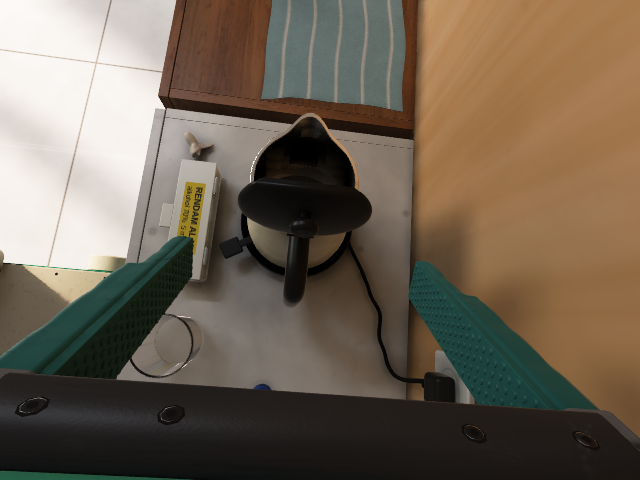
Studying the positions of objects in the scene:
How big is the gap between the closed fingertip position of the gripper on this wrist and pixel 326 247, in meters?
0.25

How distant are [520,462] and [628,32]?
0.30 m

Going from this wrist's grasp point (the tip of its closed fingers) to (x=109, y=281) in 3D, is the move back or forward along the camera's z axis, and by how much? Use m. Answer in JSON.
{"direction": "back", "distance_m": 0.073}

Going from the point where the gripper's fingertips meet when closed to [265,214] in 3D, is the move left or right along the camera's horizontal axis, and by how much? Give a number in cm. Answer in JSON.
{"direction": "left", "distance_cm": 3.9}

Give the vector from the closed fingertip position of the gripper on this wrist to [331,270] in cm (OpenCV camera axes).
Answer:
(2.8, 3.4, 37.7)

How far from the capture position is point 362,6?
690mm

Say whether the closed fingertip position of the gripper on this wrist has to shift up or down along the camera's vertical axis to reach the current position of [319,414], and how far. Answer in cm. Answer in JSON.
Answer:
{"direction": "down", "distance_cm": 1.8}

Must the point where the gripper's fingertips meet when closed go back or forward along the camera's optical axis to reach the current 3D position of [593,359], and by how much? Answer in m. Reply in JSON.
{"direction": "forward", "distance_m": 0.031}

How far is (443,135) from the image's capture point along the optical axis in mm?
523

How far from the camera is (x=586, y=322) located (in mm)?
247

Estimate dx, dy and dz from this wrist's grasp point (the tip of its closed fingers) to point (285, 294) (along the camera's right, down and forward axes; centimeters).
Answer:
(-2.9, 4.3, 18.0)

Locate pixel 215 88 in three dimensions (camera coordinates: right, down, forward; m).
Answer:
(-0.185, -0.268, 0.625)

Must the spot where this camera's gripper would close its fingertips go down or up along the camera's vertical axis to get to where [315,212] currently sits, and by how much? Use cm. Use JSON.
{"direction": "up", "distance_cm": 4.0}

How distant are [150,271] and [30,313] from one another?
1.24 meters

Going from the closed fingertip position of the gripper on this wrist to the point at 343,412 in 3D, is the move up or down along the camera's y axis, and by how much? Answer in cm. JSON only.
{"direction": "down", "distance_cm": 1.8}

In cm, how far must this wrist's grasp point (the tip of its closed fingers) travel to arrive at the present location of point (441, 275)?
7.6

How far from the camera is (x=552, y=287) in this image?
28.1cm

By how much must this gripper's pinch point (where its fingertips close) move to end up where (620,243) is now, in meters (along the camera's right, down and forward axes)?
(0.202, -0.014, 0.020)

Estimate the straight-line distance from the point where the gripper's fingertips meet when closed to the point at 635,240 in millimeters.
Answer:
204

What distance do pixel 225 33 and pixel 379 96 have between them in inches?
12.02
